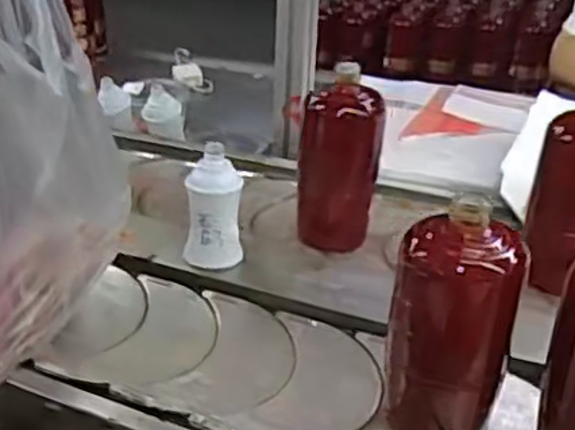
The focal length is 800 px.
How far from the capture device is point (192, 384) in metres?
0.641

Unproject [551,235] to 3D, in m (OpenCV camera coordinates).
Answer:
(0.235, 0.020, 0.778)

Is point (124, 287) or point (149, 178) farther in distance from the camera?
point (149, 178)

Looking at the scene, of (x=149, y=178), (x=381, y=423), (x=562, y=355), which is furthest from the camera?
(x=149, y=178)

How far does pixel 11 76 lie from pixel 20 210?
0.066 m

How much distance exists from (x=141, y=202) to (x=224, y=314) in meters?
0.237

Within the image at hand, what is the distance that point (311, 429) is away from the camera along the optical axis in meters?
0.599

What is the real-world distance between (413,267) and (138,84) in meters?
0.726

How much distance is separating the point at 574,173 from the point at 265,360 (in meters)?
0.324

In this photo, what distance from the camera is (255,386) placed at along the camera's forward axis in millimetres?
647

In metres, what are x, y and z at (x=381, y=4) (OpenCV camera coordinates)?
(0.205, -0.478, 1.931)

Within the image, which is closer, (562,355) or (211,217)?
(562,355)

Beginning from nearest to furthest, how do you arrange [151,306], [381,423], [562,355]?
[562,355]
[381,423]
[151,306]

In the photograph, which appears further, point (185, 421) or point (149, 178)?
point (149, 178)

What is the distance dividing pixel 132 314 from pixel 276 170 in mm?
373

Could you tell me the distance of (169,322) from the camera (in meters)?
0.713

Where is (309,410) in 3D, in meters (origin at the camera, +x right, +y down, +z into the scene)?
(0.016, 0.152, 0.621)

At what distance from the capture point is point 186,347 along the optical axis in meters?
0.684

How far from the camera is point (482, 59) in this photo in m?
1.885

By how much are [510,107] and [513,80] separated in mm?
606

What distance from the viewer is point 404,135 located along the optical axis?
48.50 inches

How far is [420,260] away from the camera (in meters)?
0.554

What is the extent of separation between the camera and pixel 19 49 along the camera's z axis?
37.2 centimetres
